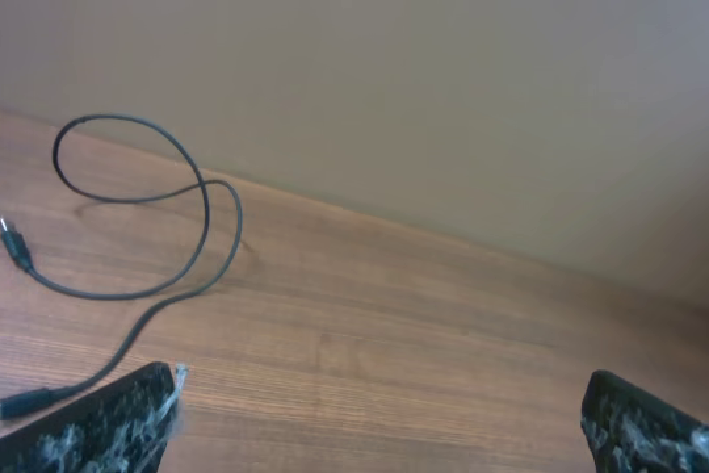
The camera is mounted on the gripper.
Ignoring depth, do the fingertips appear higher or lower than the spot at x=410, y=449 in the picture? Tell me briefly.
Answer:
In the picture, the fingertips appear higher than the spot at x=410, y=449.
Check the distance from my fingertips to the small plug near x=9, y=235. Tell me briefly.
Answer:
About 388 mm.
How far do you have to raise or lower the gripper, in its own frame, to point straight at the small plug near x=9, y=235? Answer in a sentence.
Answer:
Move 75 mm down.
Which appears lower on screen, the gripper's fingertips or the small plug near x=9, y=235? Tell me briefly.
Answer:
In the image, the gripper's fingertips appear lower than the small plug near x=9, y=235.
